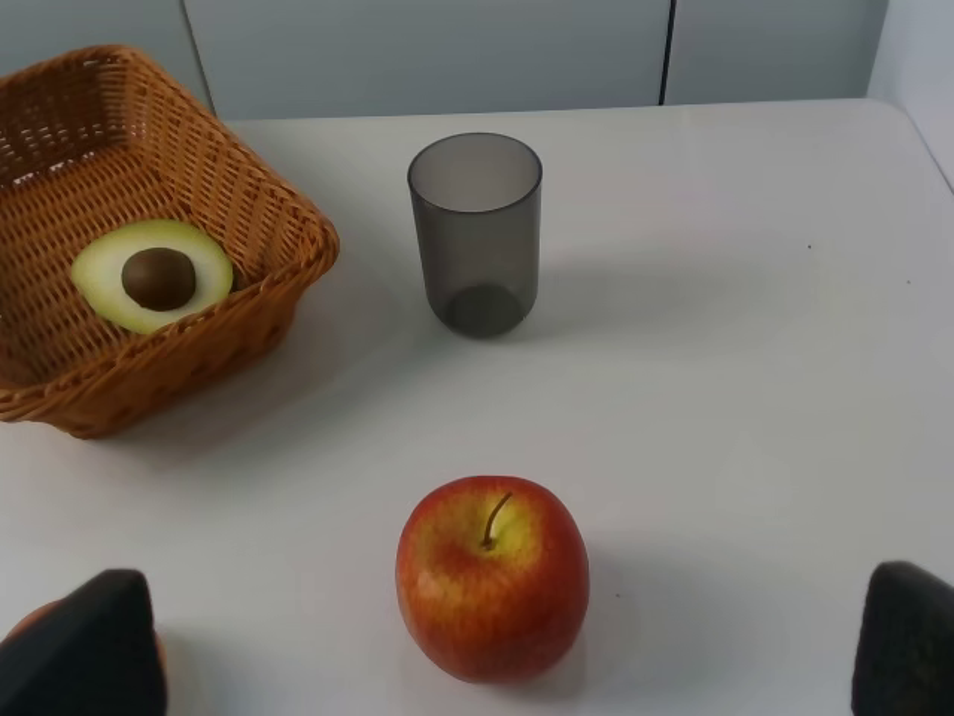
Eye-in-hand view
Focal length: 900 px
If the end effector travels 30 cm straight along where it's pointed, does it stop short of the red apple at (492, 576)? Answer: no
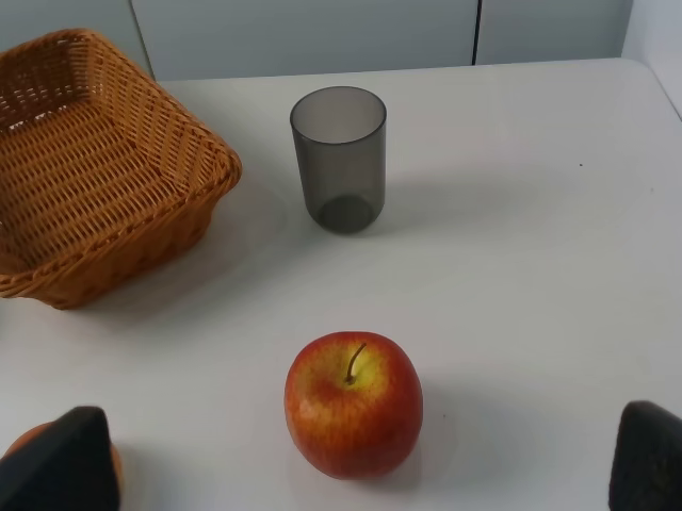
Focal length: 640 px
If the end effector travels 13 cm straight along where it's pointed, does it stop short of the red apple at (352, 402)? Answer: yes
